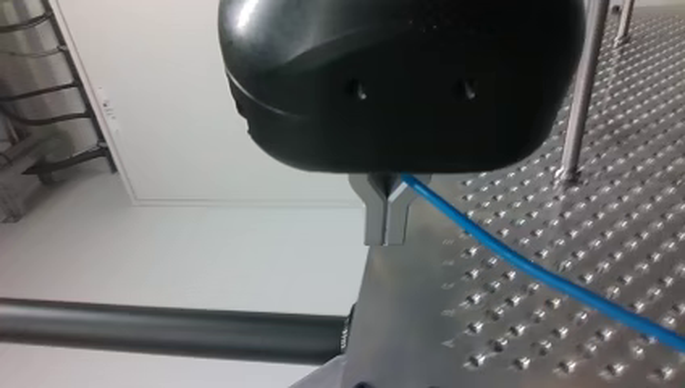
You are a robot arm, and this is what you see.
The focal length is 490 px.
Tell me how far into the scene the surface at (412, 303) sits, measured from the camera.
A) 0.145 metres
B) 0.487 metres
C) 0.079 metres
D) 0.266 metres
D)
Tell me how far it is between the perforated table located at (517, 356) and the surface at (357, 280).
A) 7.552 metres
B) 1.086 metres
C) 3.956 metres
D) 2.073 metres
B)
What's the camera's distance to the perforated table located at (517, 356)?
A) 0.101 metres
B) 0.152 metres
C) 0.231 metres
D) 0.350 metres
C)
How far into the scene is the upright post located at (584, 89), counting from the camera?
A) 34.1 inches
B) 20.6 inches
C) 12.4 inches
C)
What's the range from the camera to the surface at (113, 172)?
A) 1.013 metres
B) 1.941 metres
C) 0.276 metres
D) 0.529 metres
B)
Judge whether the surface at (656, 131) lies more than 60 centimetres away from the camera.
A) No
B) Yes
A)
